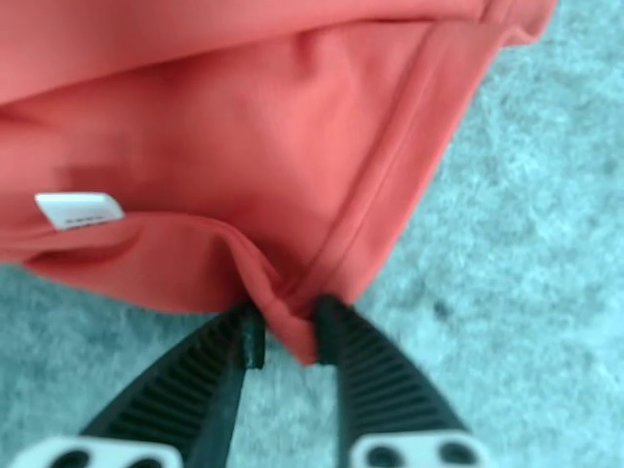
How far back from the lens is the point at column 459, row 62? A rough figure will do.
Approx. 12 cm.
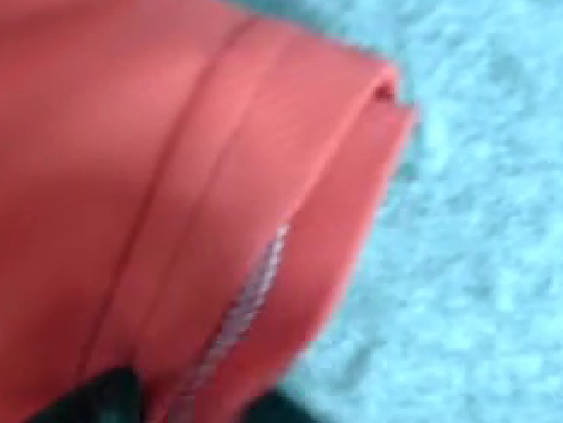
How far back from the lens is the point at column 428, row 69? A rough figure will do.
Approx. 13 cm.
